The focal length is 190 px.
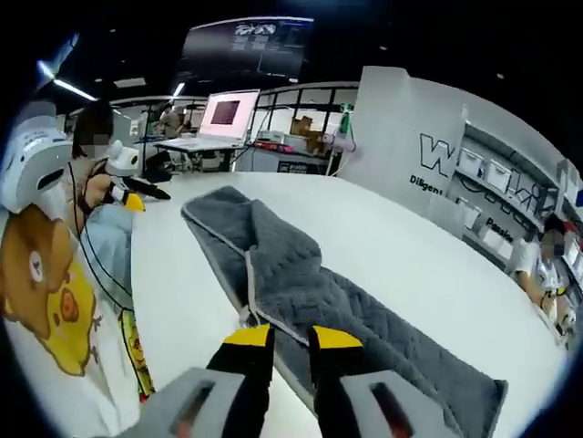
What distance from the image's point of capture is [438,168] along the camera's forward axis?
1.88 meters

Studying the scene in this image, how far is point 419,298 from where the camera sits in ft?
0.93

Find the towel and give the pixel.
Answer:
(310, 297)

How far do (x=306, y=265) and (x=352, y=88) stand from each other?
13.604 feet

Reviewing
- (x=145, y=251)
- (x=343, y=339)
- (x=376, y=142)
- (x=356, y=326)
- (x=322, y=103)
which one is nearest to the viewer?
(x=343, y=339)

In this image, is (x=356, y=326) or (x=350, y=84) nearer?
(x=356, y=326)

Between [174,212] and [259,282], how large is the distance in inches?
11.78

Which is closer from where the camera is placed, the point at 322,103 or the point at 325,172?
the point at 325,172

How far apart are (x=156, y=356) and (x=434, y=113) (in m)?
3.11

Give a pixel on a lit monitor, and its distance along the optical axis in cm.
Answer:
[223, 111], 69.2 cm

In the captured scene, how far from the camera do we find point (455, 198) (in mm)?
1770

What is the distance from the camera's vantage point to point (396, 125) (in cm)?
210.3

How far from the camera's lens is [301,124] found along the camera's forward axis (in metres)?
2.64

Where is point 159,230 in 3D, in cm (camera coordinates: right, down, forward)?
(-25.2, -0.9, 30.2)

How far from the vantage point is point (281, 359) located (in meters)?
0.16

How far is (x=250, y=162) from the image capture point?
2516mm

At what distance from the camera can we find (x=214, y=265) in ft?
0.84

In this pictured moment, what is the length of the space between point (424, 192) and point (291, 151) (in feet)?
6.40

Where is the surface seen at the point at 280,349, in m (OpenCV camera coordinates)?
(-0.012, 0.113, 0.164)
